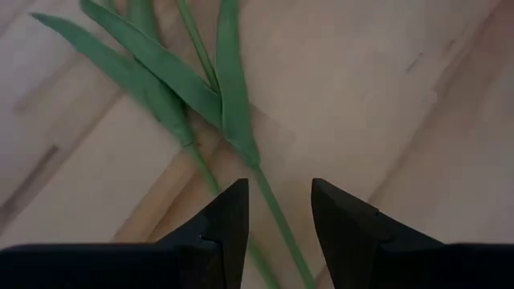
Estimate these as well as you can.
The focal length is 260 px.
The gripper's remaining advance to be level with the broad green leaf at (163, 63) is 4 cm.
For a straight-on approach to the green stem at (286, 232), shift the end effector 0 cm right and 3 cm down.
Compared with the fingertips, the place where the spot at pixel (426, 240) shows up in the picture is lower.
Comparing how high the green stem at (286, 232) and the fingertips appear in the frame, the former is lower.
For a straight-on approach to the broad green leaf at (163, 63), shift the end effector 6 cm left and 5 cm up.
